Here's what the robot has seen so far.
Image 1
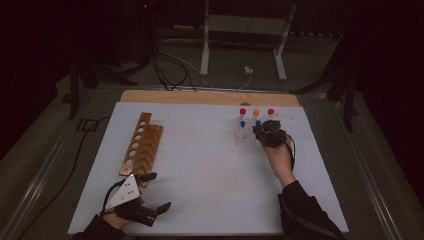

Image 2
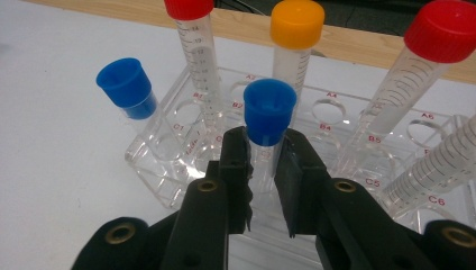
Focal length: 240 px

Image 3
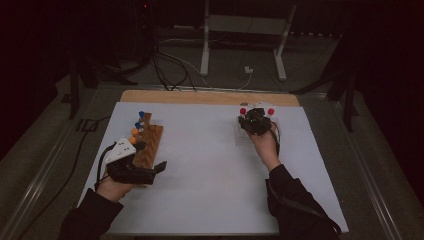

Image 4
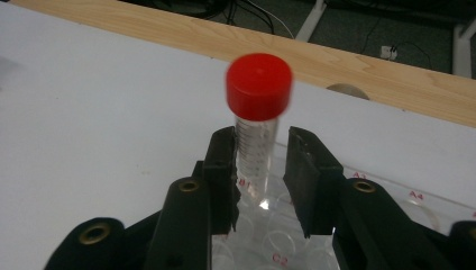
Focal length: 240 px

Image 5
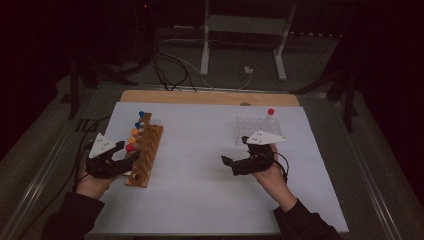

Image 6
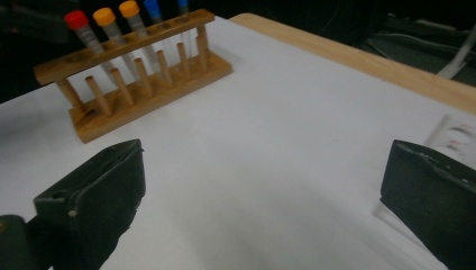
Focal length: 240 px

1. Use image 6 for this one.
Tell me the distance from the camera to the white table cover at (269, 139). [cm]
29.5
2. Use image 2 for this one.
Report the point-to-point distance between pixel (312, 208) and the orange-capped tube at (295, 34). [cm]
6.4
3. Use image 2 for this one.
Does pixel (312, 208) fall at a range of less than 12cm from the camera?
yes
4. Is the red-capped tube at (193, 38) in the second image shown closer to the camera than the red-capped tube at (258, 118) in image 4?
no
